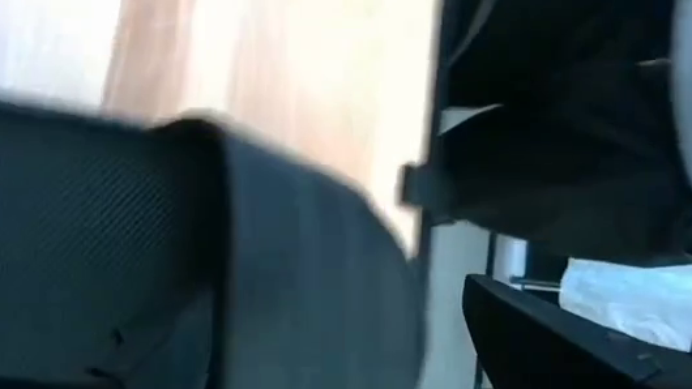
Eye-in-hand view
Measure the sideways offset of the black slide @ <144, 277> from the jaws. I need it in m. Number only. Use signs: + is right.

-0.051

